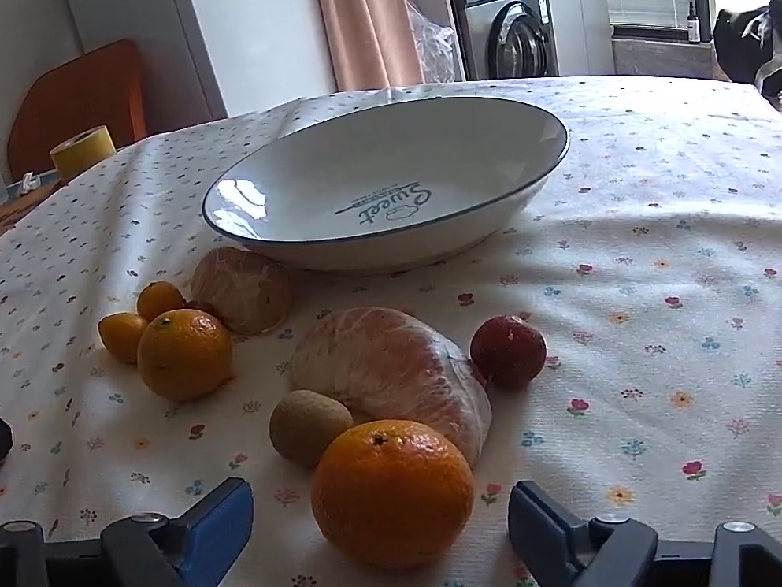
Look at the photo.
1. Reply with right or left: which side of the white bowl located at <398, 185> is the flowered cloth located at <753, 352> on in the image?
Right
2. In comparison to the flowered cloth located at <753, 352>, how is the white bowl located at <398, 185> placed relative to the camera: closer or farther?
Farther
3. Consider the red fruit located at <508, 349>. Is the flowered cloth located at <753, 352> to its right or its left in the image?
Right
4. Quick check: is the red fruit located at <508, 349> narrow enough for fingers that open to 1 centimetre?
No
5. which direction in depth does the white bowl located at <398, 185> travel to get to the red fruit located at <508, 349>: farther from the camera or closer to it?
Closer
